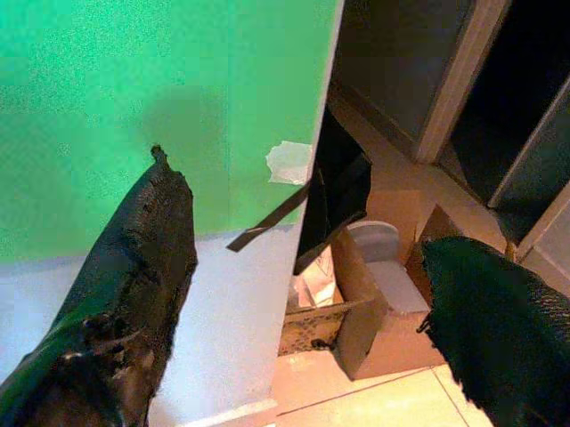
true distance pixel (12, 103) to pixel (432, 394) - 95 cm.
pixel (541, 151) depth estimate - 113 cm.
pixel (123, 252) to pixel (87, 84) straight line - 22 cm.
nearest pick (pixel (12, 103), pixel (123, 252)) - Pixel (123, 252).
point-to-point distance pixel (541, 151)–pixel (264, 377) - 110 cm.
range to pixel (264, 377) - 62 cm.
